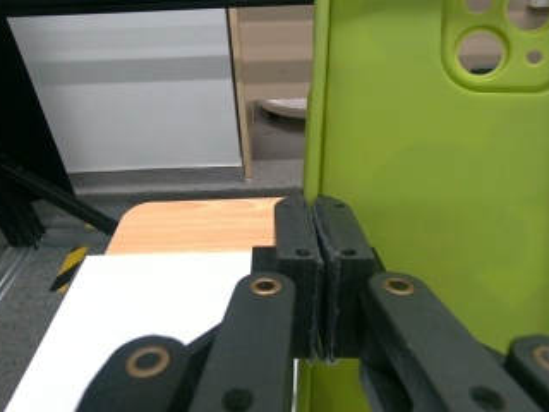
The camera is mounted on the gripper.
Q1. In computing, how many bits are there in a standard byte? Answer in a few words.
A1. Eight bits

Q2. What distance separates the case near (455, 198) from the camera? [mm] Leave out the unit.
A2. 151

Q3. At what distance from the camera does pixel (179, 59) appear? [mm] Leave out the unit.
A3. 1192

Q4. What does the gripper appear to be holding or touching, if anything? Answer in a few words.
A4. Apparently the edge of a green phone case

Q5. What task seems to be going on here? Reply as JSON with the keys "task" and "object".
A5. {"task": "handling a phone case with a gripper", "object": "green phone case"}

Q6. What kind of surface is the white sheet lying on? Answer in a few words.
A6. A light wood-look tabletop

